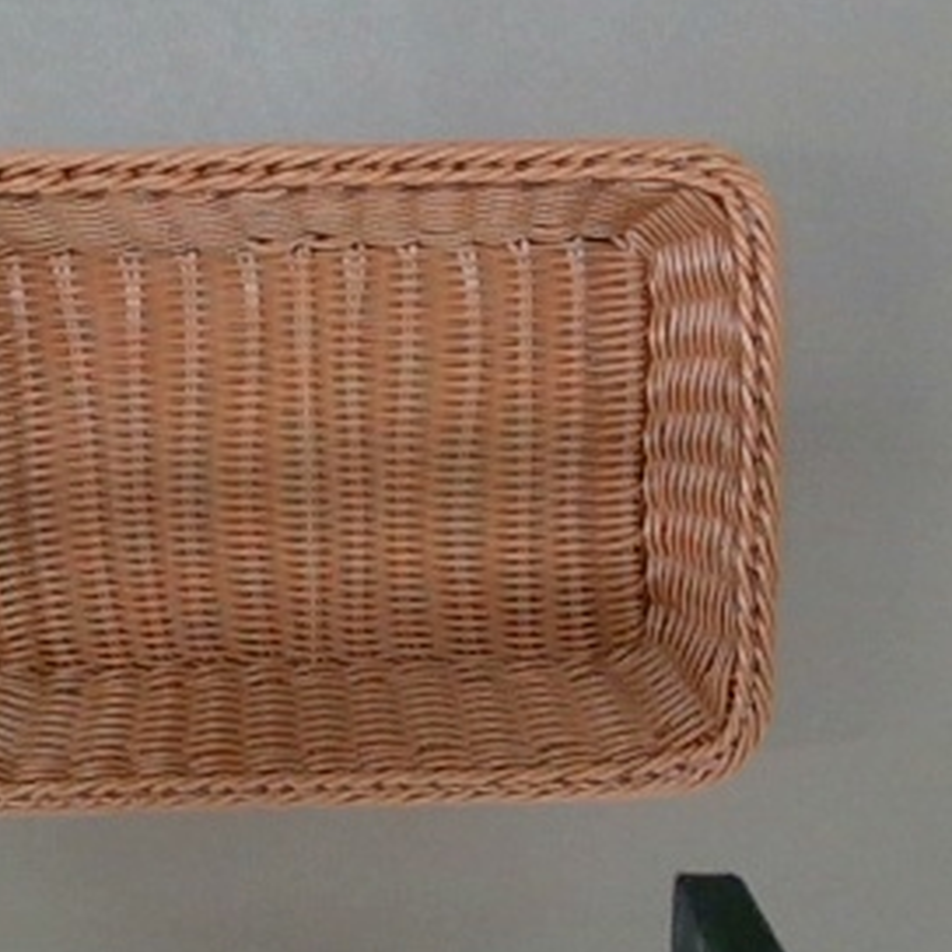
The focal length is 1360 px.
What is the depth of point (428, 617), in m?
0.555
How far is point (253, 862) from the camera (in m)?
0.567
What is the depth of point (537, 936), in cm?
57.3
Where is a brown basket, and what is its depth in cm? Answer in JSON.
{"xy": [267, 474], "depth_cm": 54.4}
